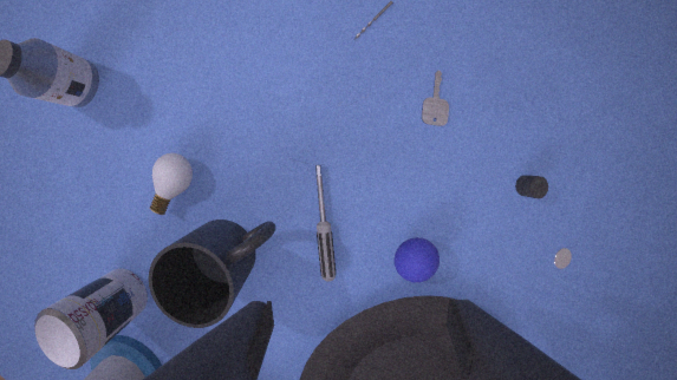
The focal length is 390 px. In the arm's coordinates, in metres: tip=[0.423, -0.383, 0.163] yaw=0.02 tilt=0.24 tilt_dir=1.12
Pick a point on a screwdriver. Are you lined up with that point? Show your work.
Screwdriver: at (324, 235)
Going straight down, the gripper lands at: (332, 216)
Error right in the image ≈ -0.008 m
Error up in the image ≈ -0.015 m
Image right, in the arm's axes = (cos(yaw), sin(yaw)) = (cos(0.02), sin(0.02)) = (1.000, 0.020)
Image up, in the arm's axes = (-sin(yaw), cos(yaw)) = (-0.020, 1.000)
Move = error right · image right + error up · image up = -0.008 · (1.000, 0.020) + (-0.015) · (-0.020, 1.000) = (-0.008, -0.015) m
New position = tip + move = (0.423, -0.383) + (-0.008, -0.015) = (0.415, -0.398) m
Length of the move = √((-0.008)² + (-0.015)²) = 0.017 m
Lined up (within 0.02 m)? 0.017 < 0.02, so yes
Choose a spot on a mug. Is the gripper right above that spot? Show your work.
Mug: at (199, 277)
Going straight down, the gripper lands at: (332, 216)
Error right in the image ≈ -0.128 m
Error up in the image ≈ -0.056 m
Image right, in the arm's axes = (cos(yaw), sin(yaw)) = (cos(0.02), sin(0.02)) = (1.000, 0.020)
Image up, in the arm's axes = (-sin(yaw), cos(yaw)) = (-0.020, 1.000)
Move = error right · image right + error up · image up = -0.128 · (1.000, 0.020) + (-0.056) · (-0.020, 1.000) = (-0.127, -0.059) m
New position = tip + move = (0.423, -0.383) + (-0.127, -0.059) = (0.296, -0.442) m
Length of the move = √((-0.127)² + (-0.059)²) = 0.140 m
Lined up (within 0.02 m)? 0.140 ≥ 0.02, so no
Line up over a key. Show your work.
Key: at (435, 106)
Going straight down, the gripper lands at: (332, 216)
Error right in the image ≈ 0.101 m
Error up in the image ≈ 0.104 m
Image right, in the arm's axes = (cos(yaw), sin(yaw)) = (cos(0.02), sin(0.02)) = (1.000, 0.020)
Image up, in the arm's axes = (-sin(yaw), cos(yaw)) = (-0.020, 1.000)
Move = error right · image right + error up · image up = 0.101 · (1.000, 0.020) + 0.104 · (-0.020, 1.000) = (0.099, 0.106) m
New position = tip + move = (0.423, -0.383) + (0.099, 0.106) = (0.522, -0.277) m
Length of the move = √(0.099² + 0.106²) = 0.145 m
Lined up to begin with (within 0.02 m)? 0.145 ≥ 0.02, so no
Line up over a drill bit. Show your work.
Drill bit: at (373, 19)
Going straight down, the gripper lands at: (332, 216)
Error right in the image ≈ 0.043 m
Error up in the image ≈ 0.192 m
Image right, in the arm's axes = (cos(yaw), sin(yaw)) = (cos(0.02), sin(0.02)) = (1.000, 0.020)
Image up, in the arm's axes = (-sin(yaw), cos(yaw)) = (-0.020, 1.000)
Move = error right · image right + error up · image up = 0.043 · (1.000, 0.020) + 0.192 · (-0.020, 1.000) = (0.039, 0.193) m
New position = tip + move = (0.423, -0.383) + (0.039, 0.193) = (0.462, -0.190) m
Length of the move = √(0.039² + 0.193²) = 0.197 m
Lined up to begin with (within 0.02 m)? 0.197 ≥ 0.02, so no
